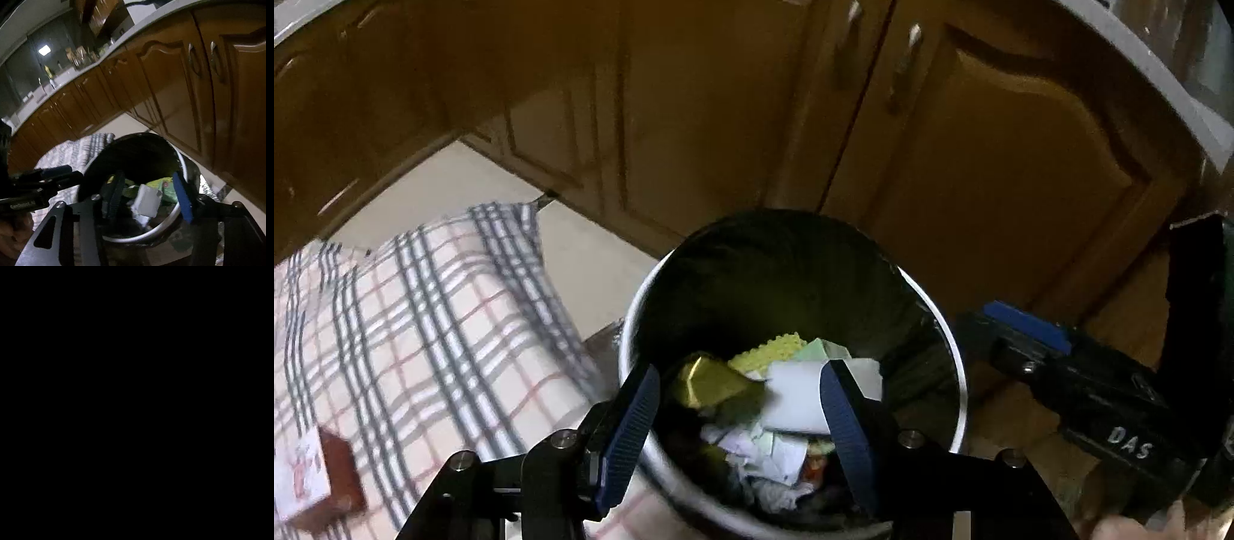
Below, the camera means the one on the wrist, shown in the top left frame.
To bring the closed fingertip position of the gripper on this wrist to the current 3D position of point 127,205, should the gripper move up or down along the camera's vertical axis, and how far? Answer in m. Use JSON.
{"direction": "down", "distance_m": 0.129}

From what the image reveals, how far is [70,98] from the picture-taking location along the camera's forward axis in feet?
4.405

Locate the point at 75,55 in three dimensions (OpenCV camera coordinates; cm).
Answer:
(-86.3, -111.4, 144.1)

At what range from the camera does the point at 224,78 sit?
0.782ft

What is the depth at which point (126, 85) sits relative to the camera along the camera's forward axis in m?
0.950

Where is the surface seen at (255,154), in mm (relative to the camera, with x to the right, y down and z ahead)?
(374, 61, 246)

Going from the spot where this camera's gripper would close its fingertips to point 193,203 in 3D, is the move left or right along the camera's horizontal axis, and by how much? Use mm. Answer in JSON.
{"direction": "right", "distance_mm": 23}

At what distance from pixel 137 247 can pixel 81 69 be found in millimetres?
1955

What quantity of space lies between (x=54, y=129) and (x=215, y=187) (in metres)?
1.706

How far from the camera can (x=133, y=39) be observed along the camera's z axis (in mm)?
462

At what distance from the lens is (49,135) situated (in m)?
1.371

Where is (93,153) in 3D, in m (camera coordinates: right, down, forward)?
(-0.120, 0.061, 0.366)

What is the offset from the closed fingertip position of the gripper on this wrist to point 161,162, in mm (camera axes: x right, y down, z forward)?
(43, 15, 126)

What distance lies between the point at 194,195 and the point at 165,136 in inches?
33.31

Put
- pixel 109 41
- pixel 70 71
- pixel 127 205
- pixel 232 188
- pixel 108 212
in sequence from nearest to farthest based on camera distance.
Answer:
pixel 108 212 < pixel 127 205 < pixel 232 188 < pixel 109 41 < pixel 70 71

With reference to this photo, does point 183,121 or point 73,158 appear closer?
point 73,158

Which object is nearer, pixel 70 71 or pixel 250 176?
pixel 250 176

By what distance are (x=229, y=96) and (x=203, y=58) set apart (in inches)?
4.91

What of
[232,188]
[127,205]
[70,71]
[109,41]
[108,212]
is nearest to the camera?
[108,212]

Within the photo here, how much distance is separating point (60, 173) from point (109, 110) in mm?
1483

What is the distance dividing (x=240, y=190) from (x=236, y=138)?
1.039 ft

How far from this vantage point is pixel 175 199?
0.202 metres

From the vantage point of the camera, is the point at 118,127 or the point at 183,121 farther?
the point at 118,127

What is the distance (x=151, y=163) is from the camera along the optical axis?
269 millimetres

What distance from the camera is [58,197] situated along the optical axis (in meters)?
0.259

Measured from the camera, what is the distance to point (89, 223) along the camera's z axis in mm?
56

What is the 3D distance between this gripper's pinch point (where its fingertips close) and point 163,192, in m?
0.115
